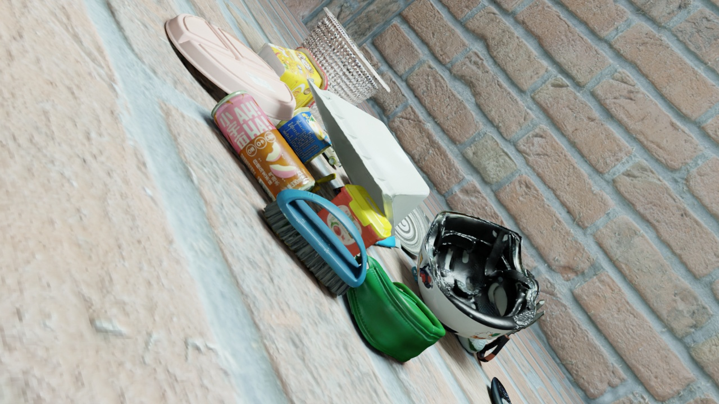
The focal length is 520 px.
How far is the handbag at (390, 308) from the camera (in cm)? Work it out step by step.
Edges: (367, 257), (445, 334)
Actual size parallel to the image plane ≈ 13.8 cm
Size in pixels = √((445 − 367)² + (334 − 257)²) = 110 px
Depth = focal length × actual size / size in pixels = 520 × 13.8 / 110 = 65.2 cm
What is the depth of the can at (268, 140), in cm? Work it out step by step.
Edges: (231, 93), (304, 190)
Actual size parallel to the image plane ≈ 15.1 cm
Size in pixels = √((304 − 231)² + (190 − 93)²) = 121 px
Depth = focal length × actual size / size in pixels = 520 × 15.1 / 121 = 64.9 cm
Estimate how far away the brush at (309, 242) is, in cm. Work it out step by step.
Edges: (280, 191), (363, 281)
Actual size parallel to the image plane ≈ 14.0 cm
Size in pixels = √((363 − 280)² + (281 − 191)²) = 122 px
Depth = focal length × actual size / size in pixels = 520 × 14.0 / 122 = 59.7 cm
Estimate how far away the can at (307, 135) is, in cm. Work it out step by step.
Edges: (294, 111), (324, 152)
Actual size parallel to the image plane ≈ 9.0 cm
Size in pixels = √((324 − 294)² + (152 − 111)²) = 51 px
Depth = focal length × actual size / size in pixels = 520 × 9.0 / 51 = 91.8 cm
